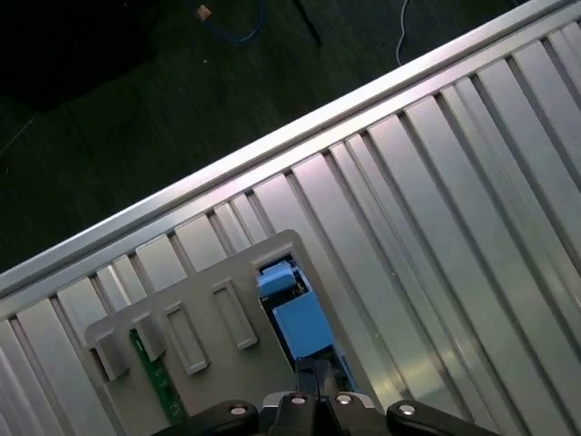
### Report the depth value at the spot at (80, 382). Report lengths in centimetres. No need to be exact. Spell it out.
Thirty-one centimetres

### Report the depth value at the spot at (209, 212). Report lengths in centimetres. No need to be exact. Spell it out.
Thirty-three centimetres

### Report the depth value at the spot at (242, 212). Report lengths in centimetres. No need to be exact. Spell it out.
Thirty-three centimetres

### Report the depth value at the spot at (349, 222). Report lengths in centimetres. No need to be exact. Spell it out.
Thirty-three centimetres

